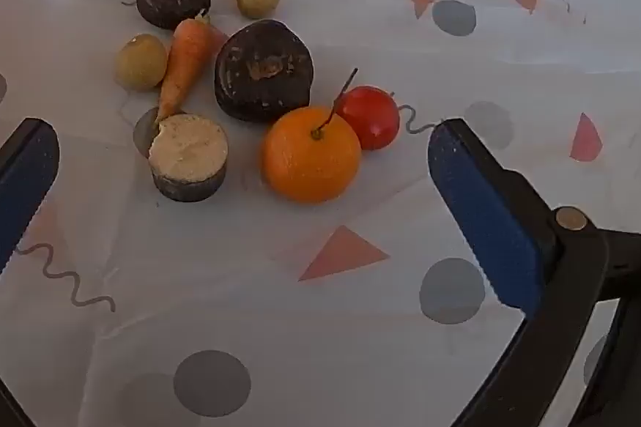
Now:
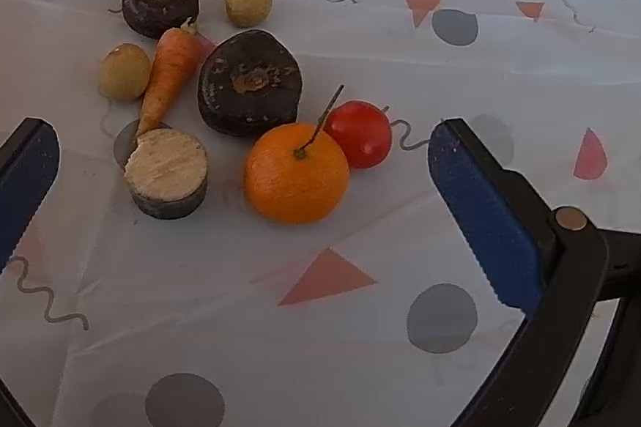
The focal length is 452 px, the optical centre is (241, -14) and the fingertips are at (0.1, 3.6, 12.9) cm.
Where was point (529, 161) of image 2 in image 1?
[527, 144]
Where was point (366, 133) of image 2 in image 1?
[375, 117]
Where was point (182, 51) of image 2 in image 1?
[197, 41]
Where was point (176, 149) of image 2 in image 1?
[196, 132]
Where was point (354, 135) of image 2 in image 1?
[364, 119]
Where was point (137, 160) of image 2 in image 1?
[160, 143]
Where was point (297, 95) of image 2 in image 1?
[309, 81]
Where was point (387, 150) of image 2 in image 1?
[394, 133]
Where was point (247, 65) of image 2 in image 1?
[262, 53]
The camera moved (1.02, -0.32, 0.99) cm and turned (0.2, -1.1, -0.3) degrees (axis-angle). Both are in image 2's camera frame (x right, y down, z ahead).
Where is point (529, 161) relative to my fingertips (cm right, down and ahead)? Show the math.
In image 1: (527, 144)
Lens distortion: too large to triangulate
Depth by eye ≈ 17.8 cm
Right of the camera ≈ 14.3 cm
Down from the camera ≈ 8.7 cm
From the fingertips = (right, down, depth) - fingertips = (14.3, 8.7, 17.8) - (0.1, 3.6, 12.9) = (14.2, 5.1, 4.9) cm
If I closed now, would that point be between the fingertips? no
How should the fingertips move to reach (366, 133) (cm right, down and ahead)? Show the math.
In image 1: (375, 117)
Lens distortion: small
Corrected for the turn = (375, 117) rotated by (-0.2, 1.1, 0.3) degrees = (384, 120)
Parallax in x = 384 - 366 = 18 px
Pixels from centre = 384 - 241 = 143 px
Depth = (focal length × move right - pixels from centre × move ahead) / parallax = (452 × 1.02 - 143 × 0.99) / 18 = (461.04 - 141.57) / 18 = 319.47 / 18 = 17.7 cm
Right of the camera ≈ 5.2 cm
Down from the camera ≈ 6.1 cm
From the fingertips = (right, down, depth) - fingertips = (5.2, 6.1, 17.7) - (0.1, 3.6, 12.9) = (5.1, 2.5, 4.8) cm
If I closed now, would that point be between the fingertips? no
